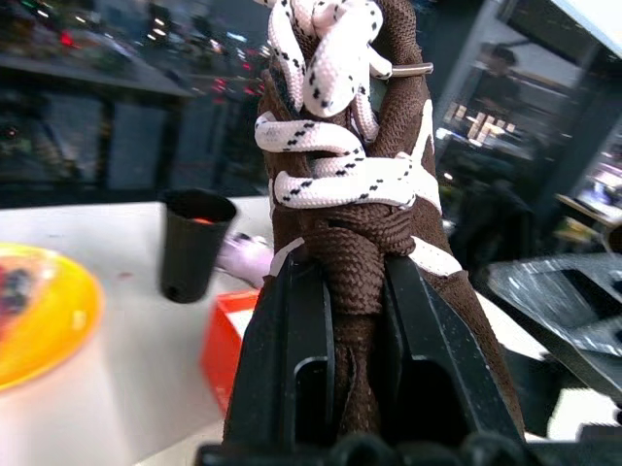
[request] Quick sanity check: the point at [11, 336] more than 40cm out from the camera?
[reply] No
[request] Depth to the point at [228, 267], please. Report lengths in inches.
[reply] Roughly 18.0in from the viewpoint.
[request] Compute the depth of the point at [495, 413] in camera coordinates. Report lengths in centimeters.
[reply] Depth: 5.5cm.
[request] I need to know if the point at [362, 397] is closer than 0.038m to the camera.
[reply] No
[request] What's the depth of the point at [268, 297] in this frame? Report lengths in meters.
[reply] 0.070m from the camera.
